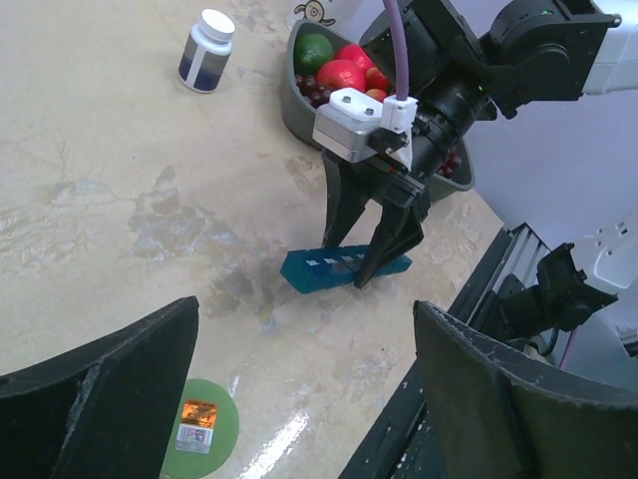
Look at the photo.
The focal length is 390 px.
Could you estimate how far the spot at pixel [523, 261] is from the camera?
~71.3 cm.
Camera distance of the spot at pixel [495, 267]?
~66.2 cm.
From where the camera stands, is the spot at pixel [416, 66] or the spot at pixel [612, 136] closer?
The spot at pixel [416, 66].
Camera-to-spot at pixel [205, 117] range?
~47.8 cm.
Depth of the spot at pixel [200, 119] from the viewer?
~47.2 cm.
